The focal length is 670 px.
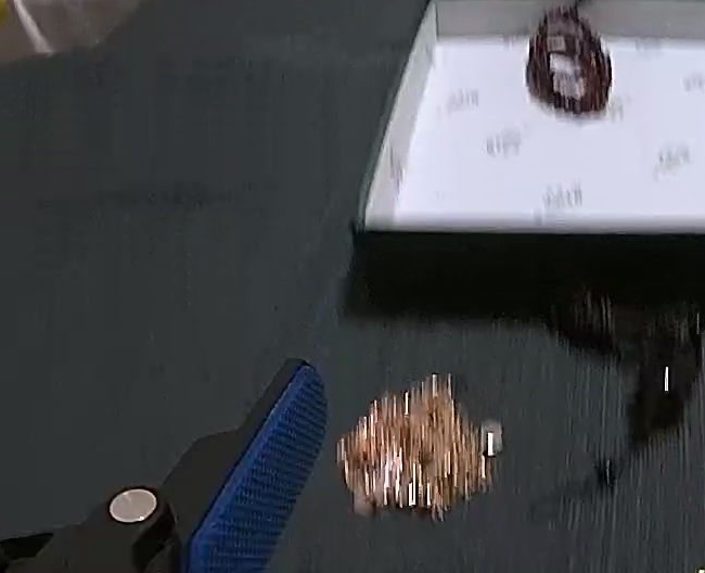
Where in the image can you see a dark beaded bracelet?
[571, 63]

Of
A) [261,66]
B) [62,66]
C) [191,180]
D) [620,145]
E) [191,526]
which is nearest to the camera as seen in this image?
[191,526]

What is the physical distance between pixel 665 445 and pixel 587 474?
25 millimetres

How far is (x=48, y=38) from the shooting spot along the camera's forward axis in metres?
0.724

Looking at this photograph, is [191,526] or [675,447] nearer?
[191,526]

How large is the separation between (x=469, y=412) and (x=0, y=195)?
0.907ft

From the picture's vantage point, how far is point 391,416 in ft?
0.657

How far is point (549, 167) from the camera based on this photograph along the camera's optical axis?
272 millimetres

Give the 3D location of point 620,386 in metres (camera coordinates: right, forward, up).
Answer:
(0.081, 0.193, -0.032)

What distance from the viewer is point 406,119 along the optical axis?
0.291 meters

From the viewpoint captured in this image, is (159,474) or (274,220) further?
(274,220)

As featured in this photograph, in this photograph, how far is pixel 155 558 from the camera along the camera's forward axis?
79mm

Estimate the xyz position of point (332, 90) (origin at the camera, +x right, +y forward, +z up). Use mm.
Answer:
(-13, 344, 102)

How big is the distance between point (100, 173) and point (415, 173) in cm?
16.4

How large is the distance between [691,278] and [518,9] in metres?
0.213

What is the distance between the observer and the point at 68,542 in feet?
0.253

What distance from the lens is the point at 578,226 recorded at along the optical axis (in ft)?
0.634

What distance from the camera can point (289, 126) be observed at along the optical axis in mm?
327
